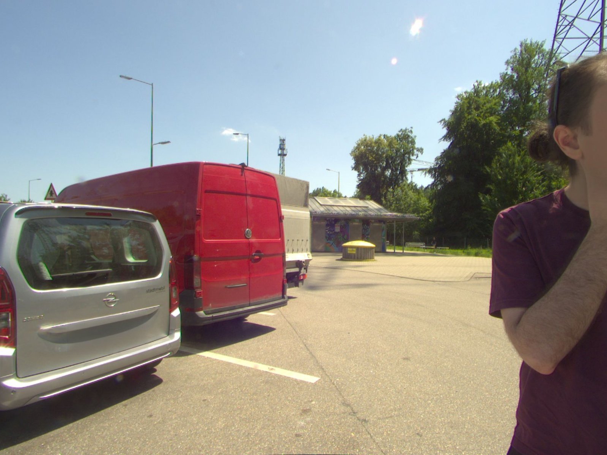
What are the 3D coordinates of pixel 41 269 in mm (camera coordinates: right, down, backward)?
(-2111, 330, -3042)

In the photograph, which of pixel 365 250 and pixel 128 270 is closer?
pixel 128 270

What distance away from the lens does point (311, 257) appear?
31.2ft

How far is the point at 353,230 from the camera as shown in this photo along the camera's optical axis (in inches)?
1177

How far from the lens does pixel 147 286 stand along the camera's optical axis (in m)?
3.71

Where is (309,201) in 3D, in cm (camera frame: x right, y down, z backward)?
(16, -66, -966)

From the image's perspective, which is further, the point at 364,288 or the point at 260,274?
the point at 364,288

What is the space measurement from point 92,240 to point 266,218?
2.89m

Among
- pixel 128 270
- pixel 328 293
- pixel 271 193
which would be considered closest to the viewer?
pixel 128 270

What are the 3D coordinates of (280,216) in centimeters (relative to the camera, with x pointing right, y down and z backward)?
(-38, -17, -621)

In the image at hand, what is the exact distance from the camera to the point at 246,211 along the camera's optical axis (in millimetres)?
5577

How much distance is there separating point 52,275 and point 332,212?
82.2 feet

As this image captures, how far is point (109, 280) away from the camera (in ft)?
11.0

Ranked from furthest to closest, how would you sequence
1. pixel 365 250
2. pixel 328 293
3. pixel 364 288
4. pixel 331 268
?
pixel 365 250 > pixel 331 268 > pixel 364 288 > pixel 328 293

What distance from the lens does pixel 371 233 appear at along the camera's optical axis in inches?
1191

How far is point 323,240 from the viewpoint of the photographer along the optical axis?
29.5 meters

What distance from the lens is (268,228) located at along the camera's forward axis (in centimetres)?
592

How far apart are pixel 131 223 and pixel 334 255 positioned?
2160cm

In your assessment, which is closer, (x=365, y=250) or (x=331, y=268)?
(x=331, y=268)

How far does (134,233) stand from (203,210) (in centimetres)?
136

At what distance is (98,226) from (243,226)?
236 centimetres

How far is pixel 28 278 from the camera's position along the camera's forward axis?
9.30 feet

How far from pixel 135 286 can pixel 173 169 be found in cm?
223
